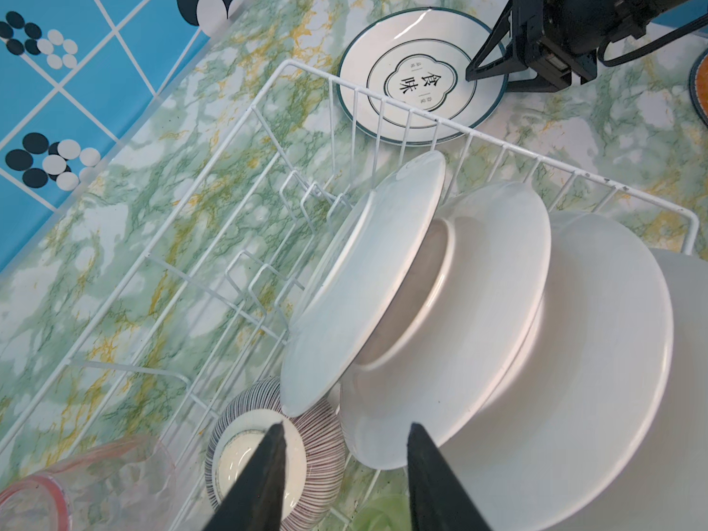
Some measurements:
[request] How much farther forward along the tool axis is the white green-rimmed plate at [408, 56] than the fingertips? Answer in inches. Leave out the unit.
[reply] 16.1
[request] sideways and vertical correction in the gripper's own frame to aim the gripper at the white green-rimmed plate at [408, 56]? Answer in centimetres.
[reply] right: 8.6, then up: 11.7
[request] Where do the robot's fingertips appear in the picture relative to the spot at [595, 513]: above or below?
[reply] Above.
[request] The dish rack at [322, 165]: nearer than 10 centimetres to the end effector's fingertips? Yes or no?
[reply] No.
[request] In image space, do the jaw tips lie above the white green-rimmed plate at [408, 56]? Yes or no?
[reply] No.
